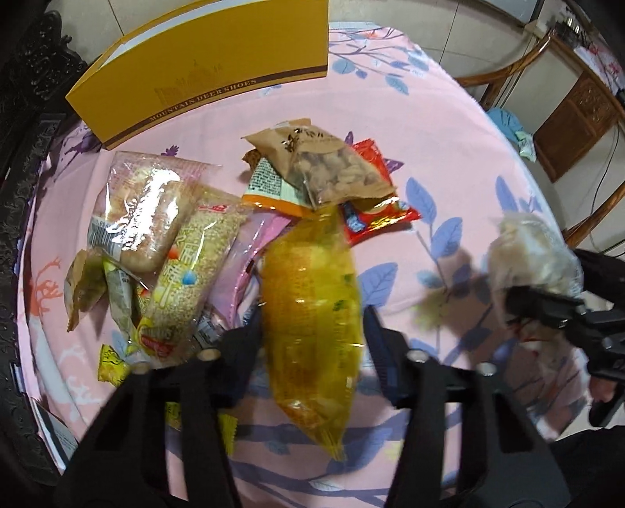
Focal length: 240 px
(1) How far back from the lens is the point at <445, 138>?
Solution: About 21.5 centimeters from the camera.
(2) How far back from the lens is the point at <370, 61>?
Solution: About 26.9 centimeters from the camera.
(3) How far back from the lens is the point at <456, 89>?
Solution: About 24.9 centimeters from the camera.
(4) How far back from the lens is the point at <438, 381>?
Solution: About 6.1 centimeters from the camera.
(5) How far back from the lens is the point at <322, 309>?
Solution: About 10.1 centimeters from the camera.
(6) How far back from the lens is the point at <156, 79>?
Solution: About 17.7 centimeters from the camera.
